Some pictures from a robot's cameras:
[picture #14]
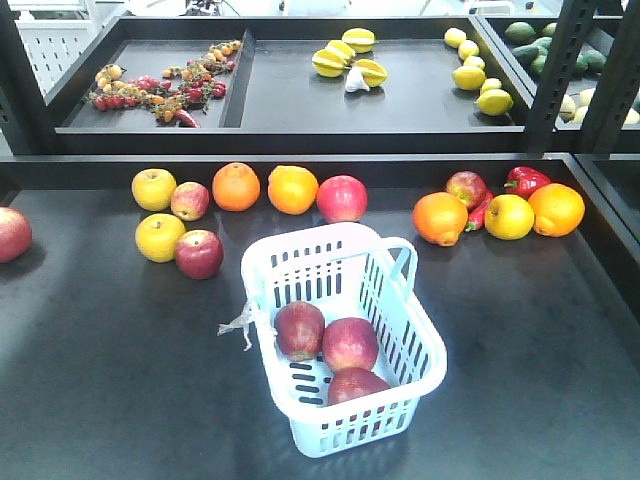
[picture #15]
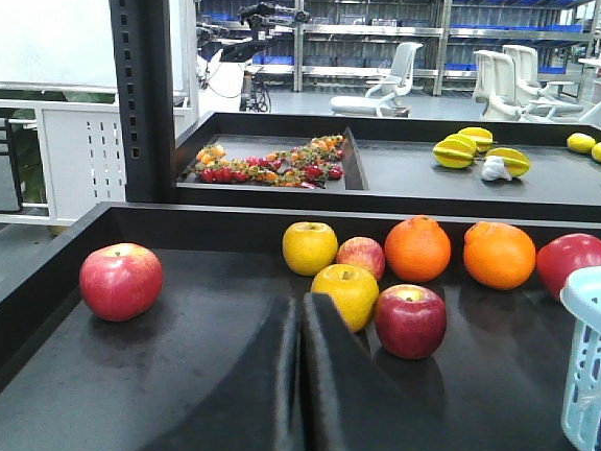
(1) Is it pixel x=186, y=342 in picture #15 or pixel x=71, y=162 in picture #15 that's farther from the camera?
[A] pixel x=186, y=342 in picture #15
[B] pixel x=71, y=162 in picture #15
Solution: B
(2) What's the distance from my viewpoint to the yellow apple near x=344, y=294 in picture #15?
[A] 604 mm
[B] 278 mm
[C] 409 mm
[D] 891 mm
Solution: A
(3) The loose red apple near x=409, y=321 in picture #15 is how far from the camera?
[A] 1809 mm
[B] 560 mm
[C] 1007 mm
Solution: B
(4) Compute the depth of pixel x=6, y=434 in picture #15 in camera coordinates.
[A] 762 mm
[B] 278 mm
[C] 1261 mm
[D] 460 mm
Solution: D
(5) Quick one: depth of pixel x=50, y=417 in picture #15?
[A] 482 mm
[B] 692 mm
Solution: A
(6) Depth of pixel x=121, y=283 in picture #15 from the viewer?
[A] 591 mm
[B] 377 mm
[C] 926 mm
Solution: A
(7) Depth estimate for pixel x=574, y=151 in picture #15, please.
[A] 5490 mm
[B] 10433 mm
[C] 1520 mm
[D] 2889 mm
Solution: C
